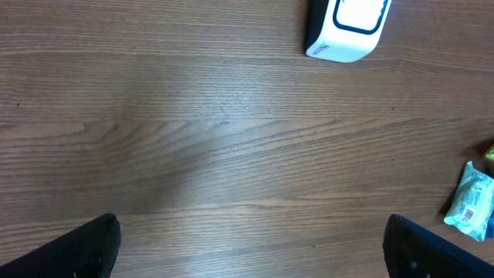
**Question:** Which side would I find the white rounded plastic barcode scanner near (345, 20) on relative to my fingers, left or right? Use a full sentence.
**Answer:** To line up with the white rounded plastic barcode scanner near (345, 20), the gripper must shift right.

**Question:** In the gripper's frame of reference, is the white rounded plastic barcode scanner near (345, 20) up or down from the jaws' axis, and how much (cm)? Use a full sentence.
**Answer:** The up/down offset of the white rounded plastic barcode scanner near (345, 20) from the tool axis, in the gripper frame, is 6.9 centimeters up.

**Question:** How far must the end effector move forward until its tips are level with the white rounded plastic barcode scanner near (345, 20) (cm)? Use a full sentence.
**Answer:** Moving straight along its axis, the tool tip reaches the level of the white rounded plastic barcode scanner near (345, 20) after 28.9 centimeters.

